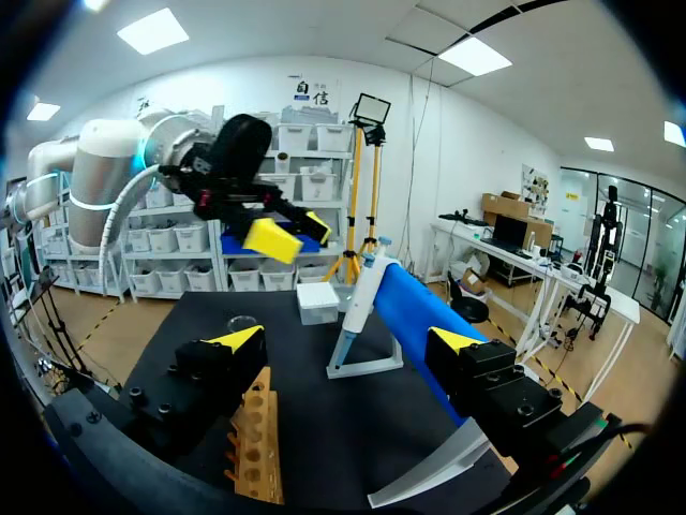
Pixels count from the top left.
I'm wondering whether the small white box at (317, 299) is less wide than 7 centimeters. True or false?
False.
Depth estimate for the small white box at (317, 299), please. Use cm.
59.7
